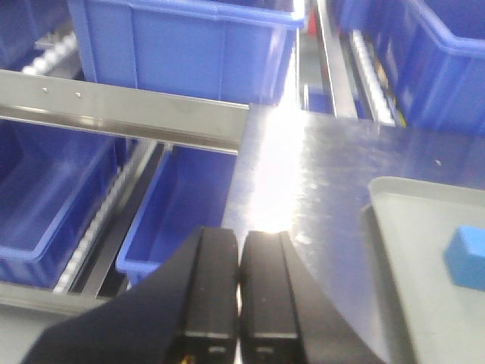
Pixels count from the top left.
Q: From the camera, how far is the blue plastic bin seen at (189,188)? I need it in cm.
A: Around 125.0cm.
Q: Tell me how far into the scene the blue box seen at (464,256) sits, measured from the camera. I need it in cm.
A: Around 28.9cm.
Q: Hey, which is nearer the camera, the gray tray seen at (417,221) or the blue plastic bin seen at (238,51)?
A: The gray tray.
